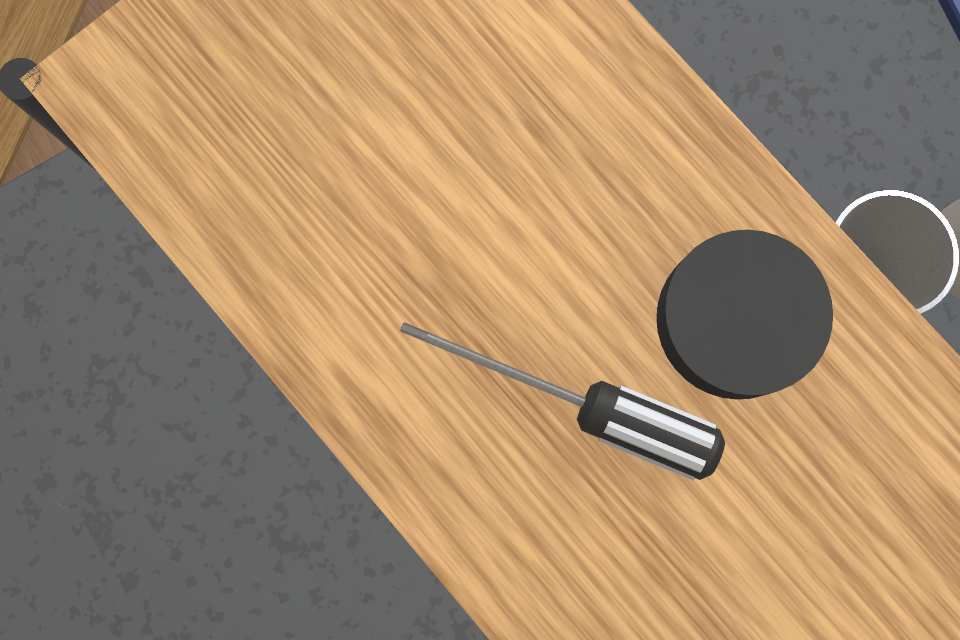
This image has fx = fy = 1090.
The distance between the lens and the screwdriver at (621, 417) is 15.1 inches.
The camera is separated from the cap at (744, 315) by 15.3 inches.
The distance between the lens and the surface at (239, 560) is 27.2 inches.
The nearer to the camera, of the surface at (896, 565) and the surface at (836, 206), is the surface at (896, 565).
